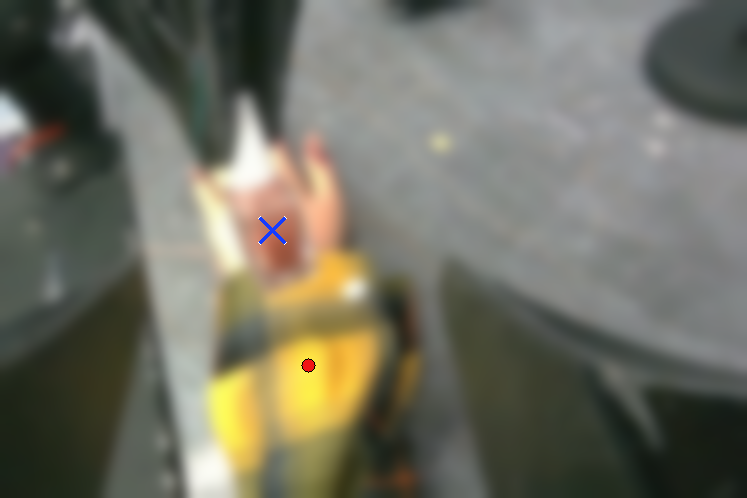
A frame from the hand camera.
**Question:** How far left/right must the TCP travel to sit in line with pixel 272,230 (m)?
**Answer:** left 0.007

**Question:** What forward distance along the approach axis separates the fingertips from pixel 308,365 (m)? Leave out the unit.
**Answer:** 0.015

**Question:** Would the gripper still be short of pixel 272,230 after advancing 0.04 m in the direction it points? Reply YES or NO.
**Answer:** NO

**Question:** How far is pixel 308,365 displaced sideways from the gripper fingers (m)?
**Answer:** right 0.006

